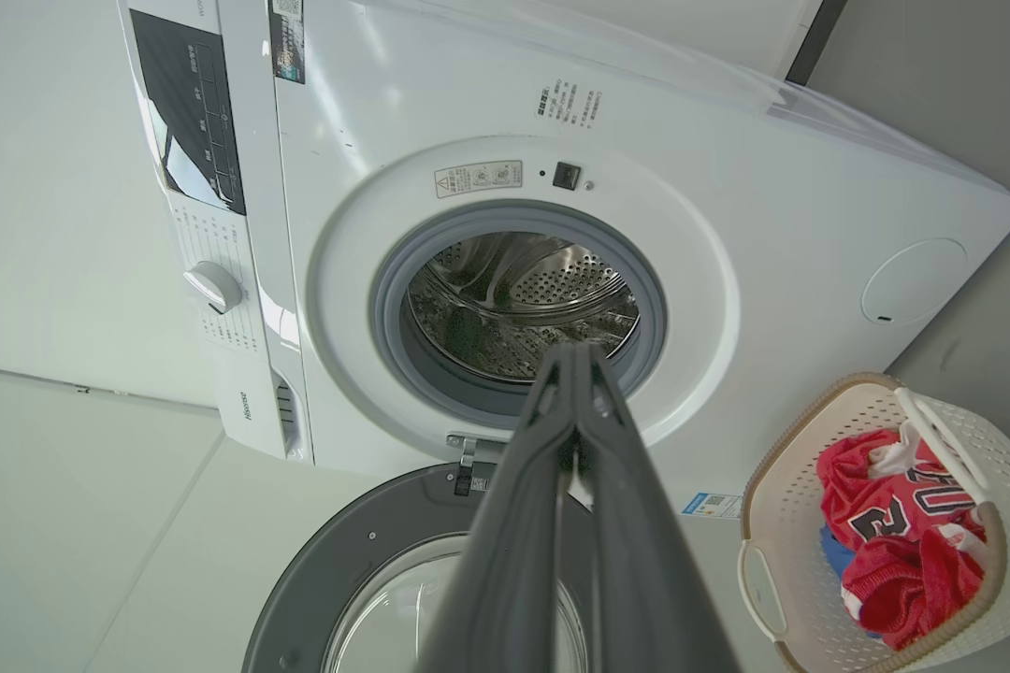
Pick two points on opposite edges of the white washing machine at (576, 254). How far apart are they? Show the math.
Physical span ≈ 81.4 cm
Edges: (172, 225), (962, 282)
Span in the image = √((962 − 172)² + (282 − 225)²) = 792 px
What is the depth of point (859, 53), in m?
0.752
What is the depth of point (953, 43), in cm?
58.0
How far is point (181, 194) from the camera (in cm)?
41.8
